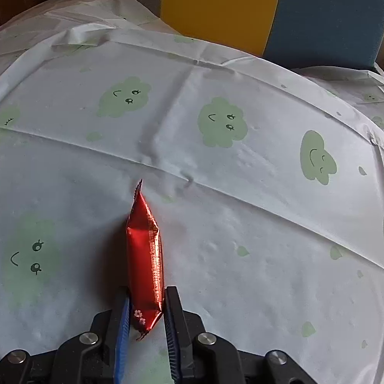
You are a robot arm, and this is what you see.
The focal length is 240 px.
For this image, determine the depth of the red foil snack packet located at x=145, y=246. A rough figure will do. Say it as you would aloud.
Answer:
eleven centimetres
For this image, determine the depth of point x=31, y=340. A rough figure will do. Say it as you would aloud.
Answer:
nine centimetres
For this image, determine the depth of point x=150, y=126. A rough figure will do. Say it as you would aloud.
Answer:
nineteen centimetres
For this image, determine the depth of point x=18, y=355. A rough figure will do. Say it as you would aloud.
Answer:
five centimetres
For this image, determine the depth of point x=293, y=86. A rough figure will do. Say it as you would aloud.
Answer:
twenty-six centimetres
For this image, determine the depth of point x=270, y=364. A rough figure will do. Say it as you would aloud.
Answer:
six centimetres
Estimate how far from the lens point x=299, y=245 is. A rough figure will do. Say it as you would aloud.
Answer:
sixteen centimetres
